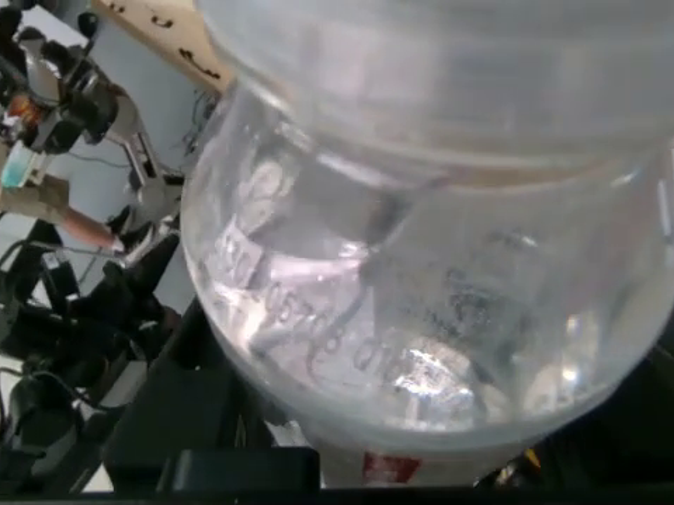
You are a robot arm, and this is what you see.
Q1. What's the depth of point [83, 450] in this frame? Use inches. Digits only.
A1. 23.9

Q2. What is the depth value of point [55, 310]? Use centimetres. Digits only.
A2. 55.7

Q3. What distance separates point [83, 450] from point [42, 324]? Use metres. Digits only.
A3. 0.189

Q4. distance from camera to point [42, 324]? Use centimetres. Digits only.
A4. 54.4

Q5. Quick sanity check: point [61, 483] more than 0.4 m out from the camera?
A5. yes

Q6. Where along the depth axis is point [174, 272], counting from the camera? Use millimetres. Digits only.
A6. 648

